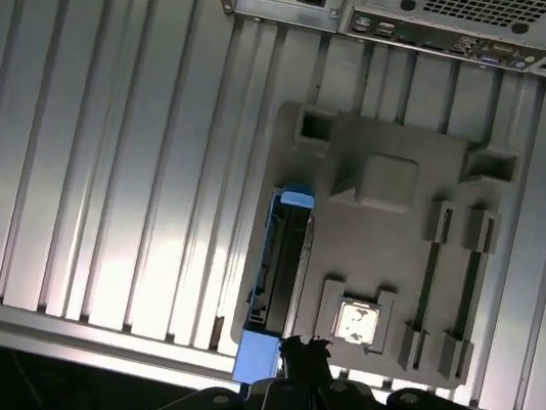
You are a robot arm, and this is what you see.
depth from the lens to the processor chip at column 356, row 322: 0.338 m
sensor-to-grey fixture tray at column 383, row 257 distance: 0.350 m
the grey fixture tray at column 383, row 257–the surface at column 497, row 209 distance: 0.108 m
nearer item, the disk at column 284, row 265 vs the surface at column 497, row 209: The disk at column 284, row 265
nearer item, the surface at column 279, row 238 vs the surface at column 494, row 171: The surface at column 279, row 238
